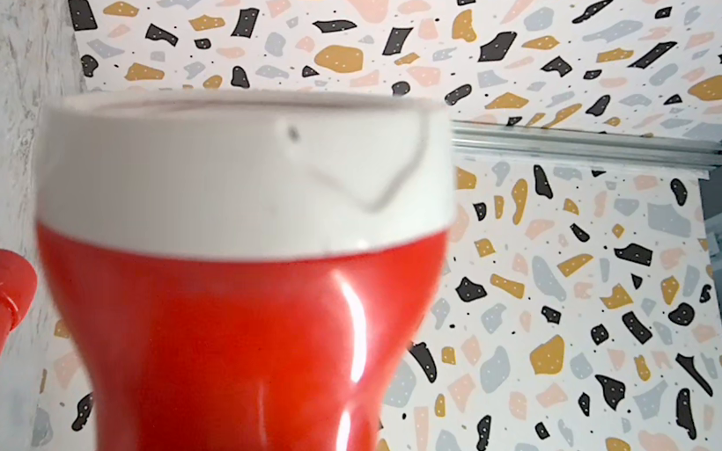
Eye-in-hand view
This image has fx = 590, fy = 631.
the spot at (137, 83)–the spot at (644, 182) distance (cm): 78
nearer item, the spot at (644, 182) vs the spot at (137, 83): spot at (137, 83)
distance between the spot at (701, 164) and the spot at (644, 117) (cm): 15
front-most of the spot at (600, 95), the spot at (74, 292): spot at (74, 292)
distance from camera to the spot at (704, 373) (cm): 98
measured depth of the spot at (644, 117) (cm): 95
